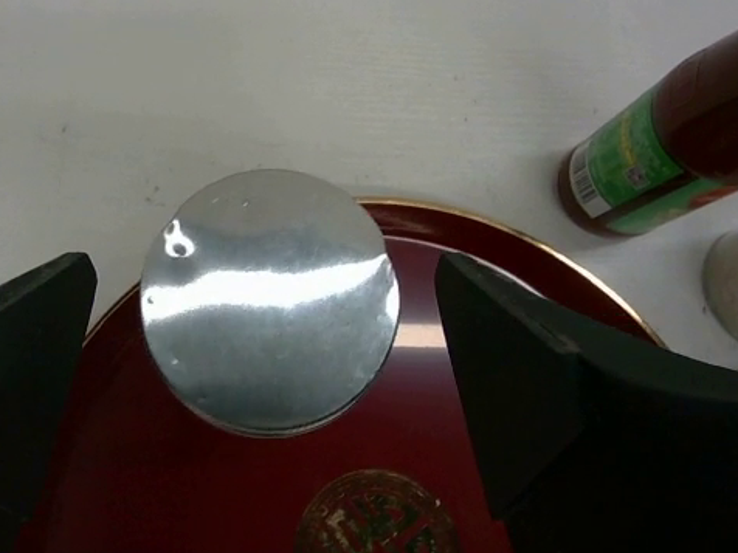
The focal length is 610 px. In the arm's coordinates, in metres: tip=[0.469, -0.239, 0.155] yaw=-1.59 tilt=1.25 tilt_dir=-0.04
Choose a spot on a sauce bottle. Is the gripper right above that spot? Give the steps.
Sauce bottle: at (704, 137)
Spot straight below the gripper: (262, 268)
Error right in the picture ~ 0.157 m
Error up in the picture ~ 0.058 m
Picture right, in the arm's axes = (cos(yaw), sin(yaw)) = (cos(-1.59), sin(-1.59)) = (-0.019, -1.000)
Picture up, in the arm's axes = (-sin(yaw), cos(yaw)) = (1.000, -0.019)
Move = error right * picture right + error up * picture up = 0.157 * (-0.019, -1.000) + 0.058 * (1.000, -0.019) = (0.055, -0.158) m
Goal = tip + move = (0.469, -0.239) + (0.055, -0.158) = (0.524, -0.397) m
Distance to move = sqrt(0.055**2 + (-0.158)**2) = 0.167 m
Lined up (within 0.02 m)? 0.167 >= 0.02, so no
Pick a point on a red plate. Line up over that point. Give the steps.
Red plate: at (149, 485)
Spot straight below the gripper: (262, 268)
Error right in the picture ~ -0.043 m
Error up in the picture ~ -0.060 m
Picture right, in the arm's axes = (cos(yaw), sin(yaw)) = (cos(-1.59), sin(-1.59)) = (-0.019, -1.000)
Picture up, in the arm's axes = (-sin(yaw), cos(yaw)) = (1.000, -0.019)
Move = error right * picture right + error up * picture up = -0.043 * (-0.019, -1.000) + (-0.060) * (1.000, -0.019) = (-0.059, 0.044) m
Goal = tip + move = (0.469, -0.239) + (-0.059, 0.044) = (0.410, -0.195) m
Distance to move = sqrt((-0.059)**2 + 0.044**2) = 0.074 m
Already lined up (within 0.02 m)? 0.074 >= 0.02, so no
